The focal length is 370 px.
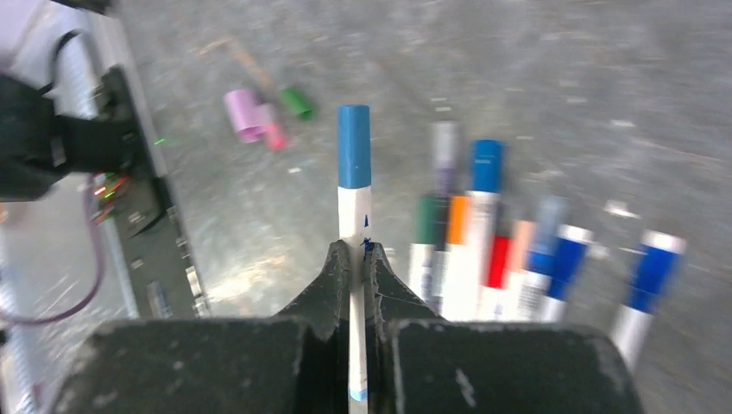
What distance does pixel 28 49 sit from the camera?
57.0 centimetres

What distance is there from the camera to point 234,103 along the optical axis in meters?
0.319

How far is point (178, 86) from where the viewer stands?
1.282ft

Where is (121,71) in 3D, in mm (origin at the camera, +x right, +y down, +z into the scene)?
(-286, -161, 435)

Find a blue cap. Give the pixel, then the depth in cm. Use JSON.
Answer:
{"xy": [353, 147], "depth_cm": 13.4}

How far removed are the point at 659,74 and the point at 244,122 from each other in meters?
0.281

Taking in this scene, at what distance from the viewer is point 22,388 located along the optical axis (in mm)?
596

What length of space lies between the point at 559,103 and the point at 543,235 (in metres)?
0.076

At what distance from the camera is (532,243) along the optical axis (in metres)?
0.211

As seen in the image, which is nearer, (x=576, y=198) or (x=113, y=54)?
(x=576, y=198)

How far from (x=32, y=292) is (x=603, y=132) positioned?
76.8cm

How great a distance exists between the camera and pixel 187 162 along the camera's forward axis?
0.383m

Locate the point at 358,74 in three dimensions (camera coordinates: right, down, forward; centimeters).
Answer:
(-0.4, -10.0, 28.0)

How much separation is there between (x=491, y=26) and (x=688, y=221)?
0.501 feet

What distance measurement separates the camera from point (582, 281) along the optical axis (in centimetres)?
20.8

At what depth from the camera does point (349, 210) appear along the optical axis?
0.138 meters
